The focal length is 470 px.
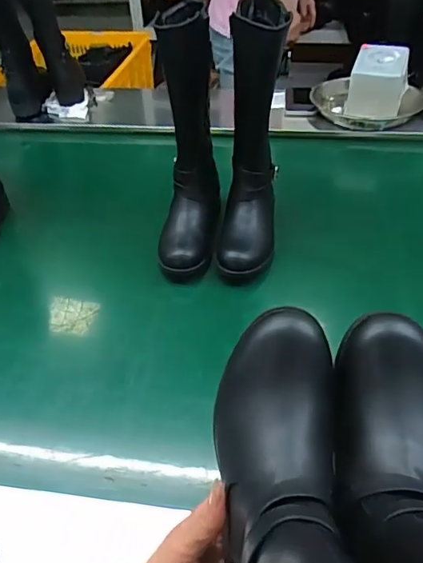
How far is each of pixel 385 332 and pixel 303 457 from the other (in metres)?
0.110

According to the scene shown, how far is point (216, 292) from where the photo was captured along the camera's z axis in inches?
27.71

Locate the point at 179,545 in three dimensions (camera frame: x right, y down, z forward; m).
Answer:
(-0.022, 0.183, 0.318)

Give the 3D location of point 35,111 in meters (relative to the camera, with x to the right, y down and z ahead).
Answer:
(-0.437, -0.421, 1.181)

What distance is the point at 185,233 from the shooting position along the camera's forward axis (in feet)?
2.445

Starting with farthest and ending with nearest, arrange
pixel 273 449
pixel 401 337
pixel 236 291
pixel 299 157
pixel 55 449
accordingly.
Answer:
pixel 299 157 → pixel 236 291 → pixel 55 449 → pixel 401 337 → pixel 273 449

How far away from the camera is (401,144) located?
1.129 meters

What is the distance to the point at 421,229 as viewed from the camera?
86.7 centimetres

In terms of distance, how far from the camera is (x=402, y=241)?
0.878m

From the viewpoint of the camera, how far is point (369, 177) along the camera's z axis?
118.1 cm

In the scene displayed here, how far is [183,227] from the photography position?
29.34 inches

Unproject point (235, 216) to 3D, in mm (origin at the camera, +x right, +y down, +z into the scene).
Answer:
(37, -101, 737)

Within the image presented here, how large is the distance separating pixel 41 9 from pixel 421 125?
89.0 cm

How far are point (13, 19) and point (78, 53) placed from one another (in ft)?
2.199

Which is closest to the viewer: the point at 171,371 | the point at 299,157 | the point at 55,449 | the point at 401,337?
the point at 401,337

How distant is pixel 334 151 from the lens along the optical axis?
3.897 ft

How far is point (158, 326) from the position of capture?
644mm

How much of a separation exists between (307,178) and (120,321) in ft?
2.521

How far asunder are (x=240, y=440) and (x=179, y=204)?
1.608ft

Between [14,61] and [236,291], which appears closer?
[236,291]

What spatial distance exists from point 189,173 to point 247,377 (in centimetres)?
46.7

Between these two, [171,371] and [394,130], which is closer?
[171,371]

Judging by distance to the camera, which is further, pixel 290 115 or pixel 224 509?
pixel 290 115
